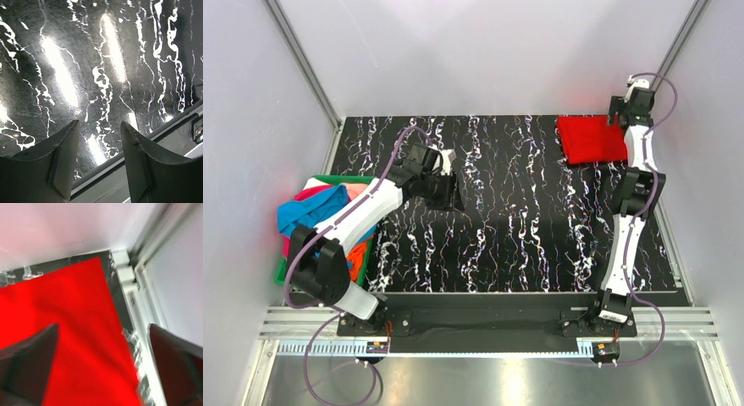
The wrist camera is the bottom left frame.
end effector approach distance the red cloth at (52, 305)	6.1 cm
